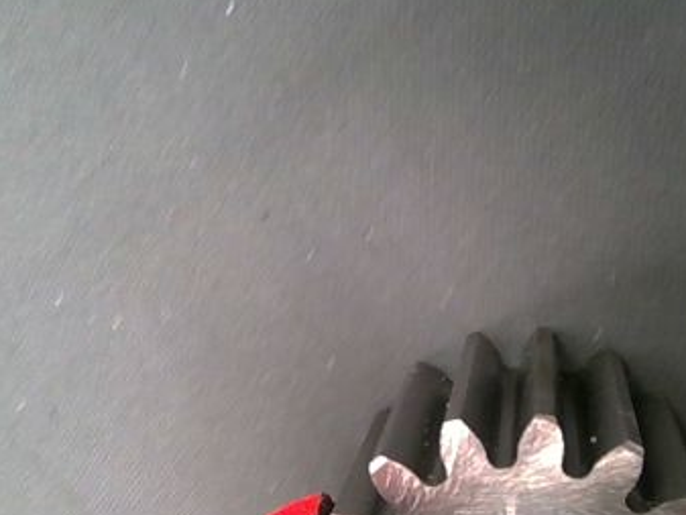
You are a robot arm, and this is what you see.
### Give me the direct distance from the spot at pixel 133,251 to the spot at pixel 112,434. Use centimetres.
About 3 centimetres

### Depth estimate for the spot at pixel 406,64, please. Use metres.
About 0.09 metres

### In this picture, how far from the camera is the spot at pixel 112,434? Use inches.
About 4 inches

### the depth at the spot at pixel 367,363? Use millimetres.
About 98 millimetres

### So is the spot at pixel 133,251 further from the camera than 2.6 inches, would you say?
Yes

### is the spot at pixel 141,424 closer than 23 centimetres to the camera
Yes

